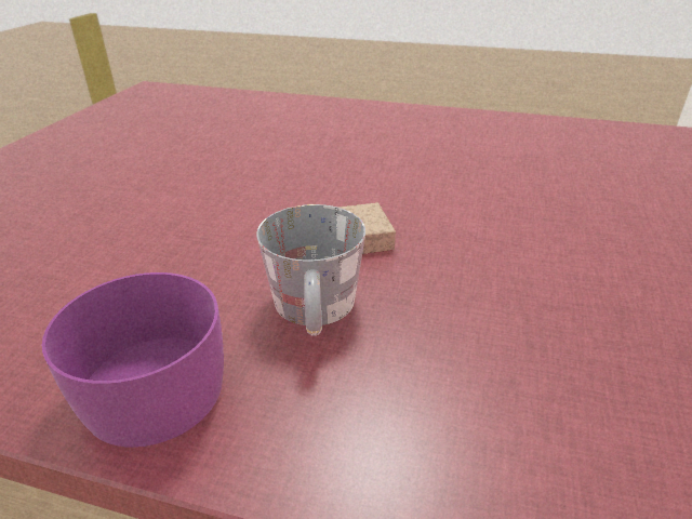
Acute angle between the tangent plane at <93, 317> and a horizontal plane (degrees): 88
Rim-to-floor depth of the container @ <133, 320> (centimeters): 5.1
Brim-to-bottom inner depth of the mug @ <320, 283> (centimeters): 5.8
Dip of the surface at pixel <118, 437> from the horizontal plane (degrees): 80
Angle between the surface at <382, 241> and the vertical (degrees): 0
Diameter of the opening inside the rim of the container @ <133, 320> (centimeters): 8.9
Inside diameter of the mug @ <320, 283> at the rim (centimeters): 7.3
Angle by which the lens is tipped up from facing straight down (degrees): 56
